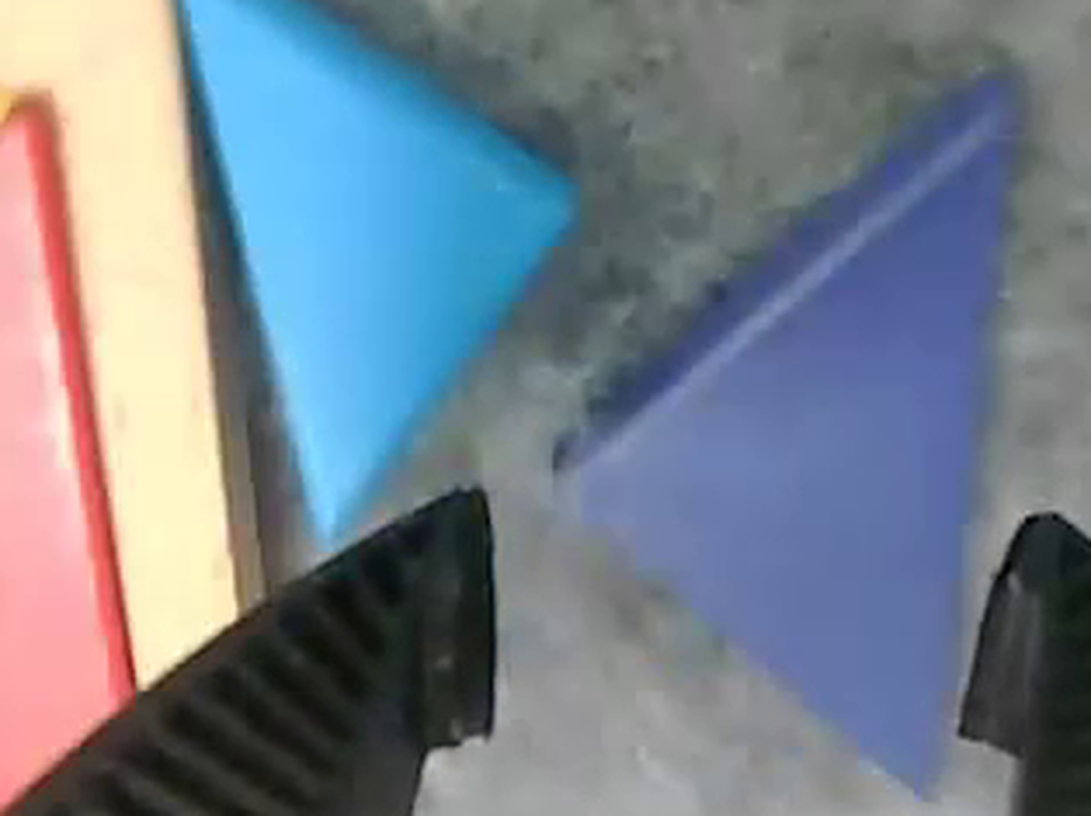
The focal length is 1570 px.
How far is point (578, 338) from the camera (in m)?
0.134
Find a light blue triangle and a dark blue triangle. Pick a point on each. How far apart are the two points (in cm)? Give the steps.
Light blue triangle: at (397, 223), depth ~ 11.9 cm
Dark blue triangle: at (783, 467), depth ~ 12.9 cm
Gap across the image ~ 3.6 cm
Depth gap = 12.9 - 11.9 = 1.0 cm
Total distance = sqrt(gap across the image**2 + depth gap**2) = sqrt(3.6**2 + 1.0**2) = 3.7 cm
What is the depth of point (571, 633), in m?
0.148
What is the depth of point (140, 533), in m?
0.133
